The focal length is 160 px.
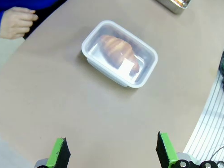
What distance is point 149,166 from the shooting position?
421mm

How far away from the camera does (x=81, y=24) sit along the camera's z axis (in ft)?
1.606

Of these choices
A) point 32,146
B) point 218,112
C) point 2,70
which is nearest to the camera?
point 32,146

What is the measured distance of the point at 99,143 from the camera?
16.23 inches

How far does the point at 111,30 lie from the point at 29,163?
1240 mm

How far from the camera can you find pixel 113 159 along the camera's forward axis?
16.07 inches

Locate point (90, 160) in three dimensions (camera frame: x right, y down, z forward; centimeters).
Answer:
(-5.7, 20.2, 39.6)

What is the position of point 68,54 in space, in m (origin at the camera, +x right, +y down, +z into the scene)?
(-0.124, -0.087, 0.457)

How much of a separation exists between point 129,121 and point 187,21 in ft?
1.521

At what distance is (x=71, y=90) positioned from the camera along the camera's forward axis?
0.434 meters

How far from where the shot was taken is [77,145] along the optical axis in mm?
400

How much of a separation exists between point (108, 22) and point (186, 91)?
13.04 inches

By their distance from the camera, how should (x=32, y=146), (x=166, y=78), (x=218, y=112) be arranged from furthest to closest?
1. (x=218, y=112)
2. (x=166, y=78)
3. (x=32, y=146)

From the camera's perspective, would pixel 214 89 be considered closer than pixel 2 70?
No

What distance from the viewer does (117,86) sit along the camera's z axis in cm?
46.1

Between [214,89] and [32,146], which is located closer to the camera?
[32,146]

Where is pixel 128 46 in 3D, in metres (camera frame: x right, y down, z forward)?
(0.047, -0.106, 0.452)

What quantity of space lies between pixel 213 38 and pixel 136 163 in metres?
0.592

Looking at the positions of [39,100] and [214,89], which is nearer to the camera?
[39,100]

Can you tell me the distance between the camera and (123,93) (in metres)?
0.460

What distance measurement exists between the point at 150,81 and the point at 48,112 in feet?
1.005

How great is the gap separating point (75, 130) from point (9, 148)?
1117 millimetres

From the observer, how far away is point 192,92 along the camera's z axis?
0.508m
